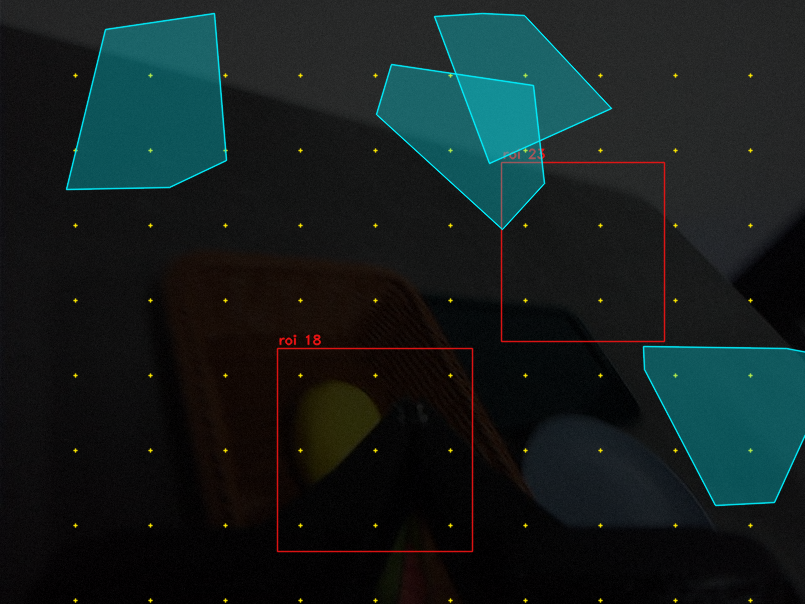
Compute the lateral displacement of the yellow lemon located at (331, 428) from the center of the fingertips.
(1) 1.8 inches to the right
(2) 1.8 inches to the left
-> 2
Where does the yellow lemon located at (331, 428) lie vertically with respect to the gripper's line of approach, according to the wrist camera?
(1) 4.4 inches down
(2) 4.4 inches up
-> 1
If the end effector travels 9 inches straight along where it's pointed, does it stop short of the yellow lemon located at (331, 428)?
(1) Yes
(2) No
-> 2
